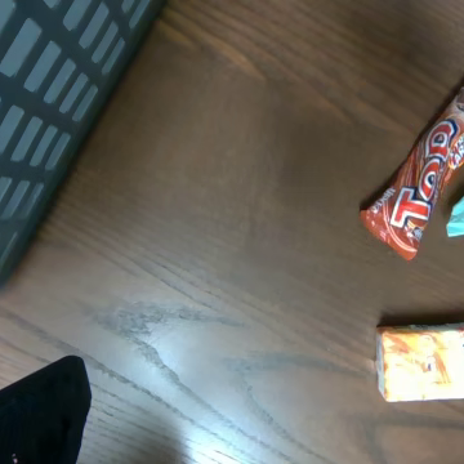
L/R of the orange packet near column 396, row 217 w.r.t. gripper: Right.
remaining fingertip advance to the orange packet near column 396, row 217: 21.6 centimeters.
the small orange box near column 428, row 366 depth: 30.7 centimeters.
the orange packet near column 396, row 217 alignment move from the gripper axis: Right by 8.2 centimeters, then down by 5.5 centimeters.
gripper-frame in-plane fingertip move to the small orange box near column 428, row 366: Right by 10.5 centimeters, then down by 15.1 centimeters.
